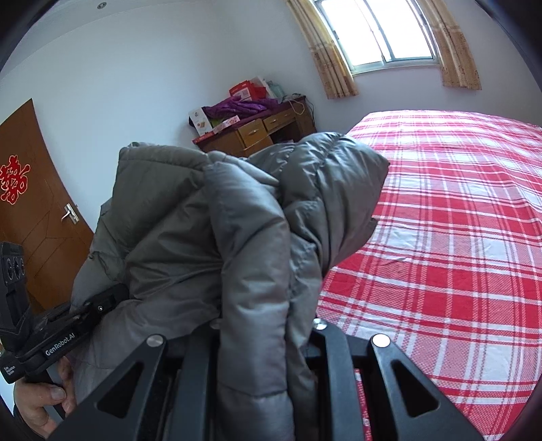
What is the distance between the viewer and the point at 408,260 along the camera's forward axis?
223mm

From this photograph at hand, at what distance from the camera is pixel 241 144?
1405 mm

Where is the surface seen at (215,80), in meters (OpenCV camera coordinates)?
(-0.499, -1.544, 1.676)

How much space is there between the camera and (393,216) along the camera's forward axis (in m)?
0.29

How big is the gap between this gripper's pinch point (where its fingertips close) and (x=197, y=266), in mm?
49

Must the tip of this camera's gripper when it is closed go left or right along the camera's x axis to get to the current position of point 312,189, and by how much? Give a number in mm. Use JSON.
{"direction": "right", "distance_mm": 24}

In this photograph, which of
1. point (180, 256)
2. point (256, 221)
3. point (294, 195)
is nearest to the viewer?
point (256, 221)

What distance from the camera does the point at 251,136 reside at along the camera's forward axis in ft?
4.76

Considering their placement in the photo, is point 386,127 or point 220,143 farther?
point 220,143

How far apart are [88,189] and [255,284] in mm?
1697

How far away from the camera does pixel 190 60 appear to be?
144.4 cm

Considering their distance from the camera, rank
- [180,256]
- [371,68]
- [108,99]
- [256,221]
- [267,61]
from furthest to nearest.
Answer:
[267,61]
[371,68]
[108,99]
[180,256]
[256,221]

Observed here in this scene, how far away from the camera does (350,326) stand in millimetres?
199

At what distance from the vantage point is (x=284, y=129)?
73.54 inches

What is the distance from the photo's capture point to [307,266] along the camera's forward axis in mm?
92

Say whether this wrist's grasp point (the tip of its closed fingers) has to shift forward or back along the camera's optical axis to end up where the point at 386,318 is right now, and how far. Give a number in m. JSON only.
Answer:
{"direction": "forward", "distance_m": 0.055}

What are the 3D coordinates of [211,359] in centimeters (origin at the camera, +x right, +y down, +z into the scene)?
(-1.9, 4.6, 6.3)

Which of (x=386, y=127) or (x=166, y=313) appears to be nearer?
(x=166, y=313)

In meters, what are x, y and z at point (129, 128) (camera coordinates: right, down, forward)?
(-1.067, -0.823, 1.246)

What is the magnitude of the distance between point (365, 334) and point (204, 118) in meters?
1.78

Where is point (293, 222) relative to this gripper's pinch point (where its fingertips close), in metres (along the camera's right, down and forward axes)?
(0.013, -0.041, -0.029)

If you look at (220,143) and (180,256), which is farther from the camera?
(220,143)

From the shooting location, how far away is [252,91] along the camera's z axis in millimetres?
1725

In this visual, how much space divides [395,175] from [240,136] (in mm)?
1243

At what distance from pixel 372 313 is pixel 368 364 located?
0.537ft

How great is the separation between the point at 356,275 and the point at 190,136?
6.020 ft

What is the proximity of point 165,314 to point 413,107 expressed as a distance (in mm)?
2134
